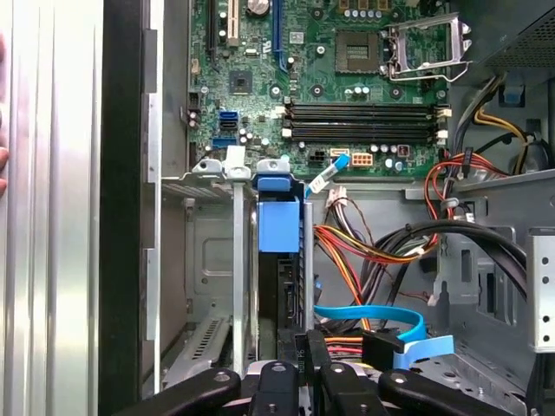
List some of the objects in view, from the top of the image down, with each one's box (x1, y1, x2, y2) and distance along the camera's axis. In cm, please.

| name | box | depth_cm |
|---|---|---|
| green motherboard | [187, 0, 447, 178] | 32.5 |
| black cable bundle | [445, 75, 505, 198] | 31.2 |
| black cable bundle | [323, 219, 526, 334] | 22.1 |

